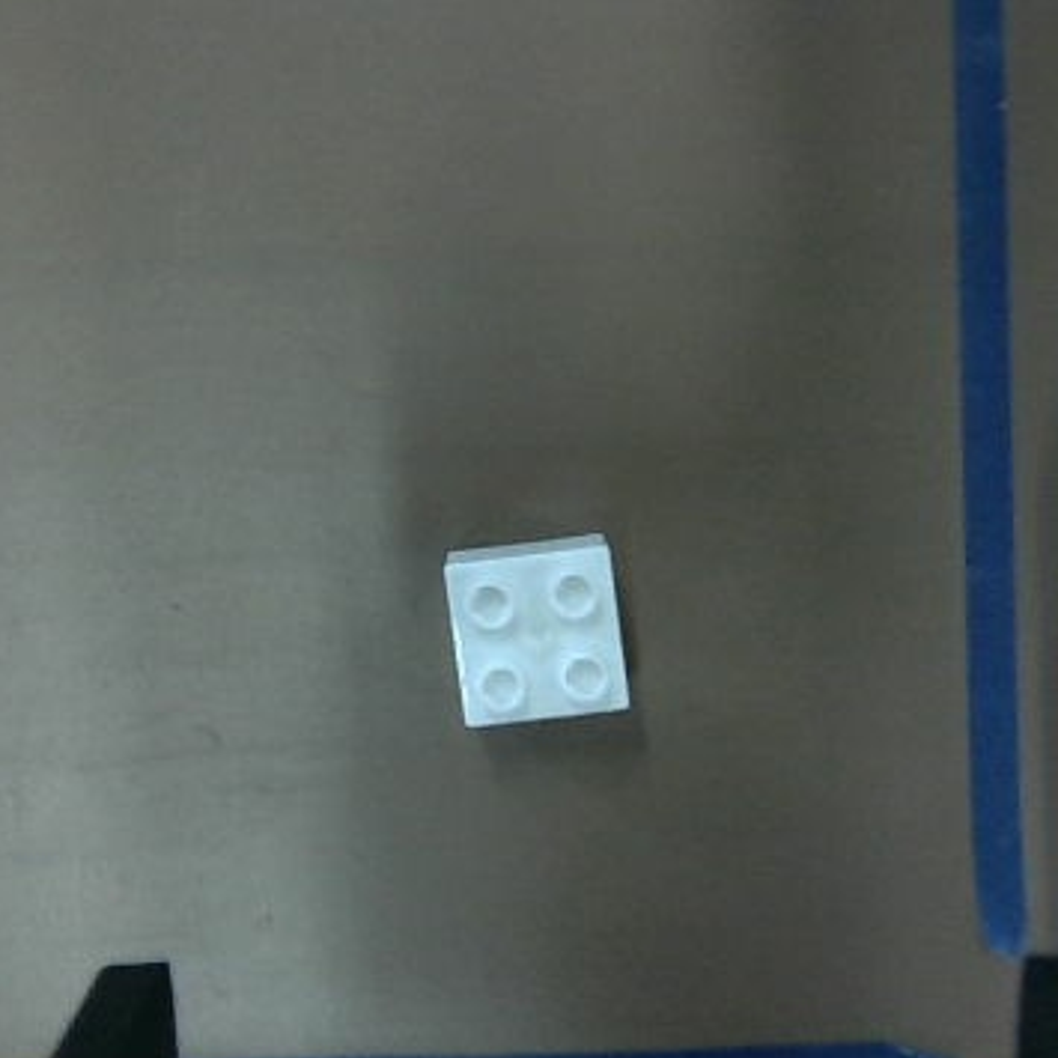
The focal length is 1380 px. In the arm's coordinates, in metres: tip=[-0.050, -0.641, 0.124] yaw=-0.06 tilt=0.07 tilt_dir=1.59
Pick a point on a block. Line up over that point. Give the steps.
Block: pixel (531, 606)
Spot straight below the gripper: (565, 731)
Error right in the image ~ -0.007 m
Error up in the image ~ 0.029 m
Image right, in the arm's axes = (cos(yaw), sin(yaw)) = (cos(-0.06), sin(-0.06)) = (0.998, -0.060)
Image up, in the arm's axes = (-sin(yaw), cos(yaw)) = (0.060, 0.998)
Move = error right * image right + error up * image up = -0.007 * (0.998, -0.060) + 0.029 * (0.060, 0.998) = (-0.005, 0.029) m
Target = tip + move = (-0.050, -0.641) + (-0.005, 0.029) = (-0.055, -0.612) m
Distance to move = sqrt((-0.005)**2 + 0.029**2) = 0.029 m
Lined up before the move (within 0.02 m)? 0.029 >= 0.02, so no
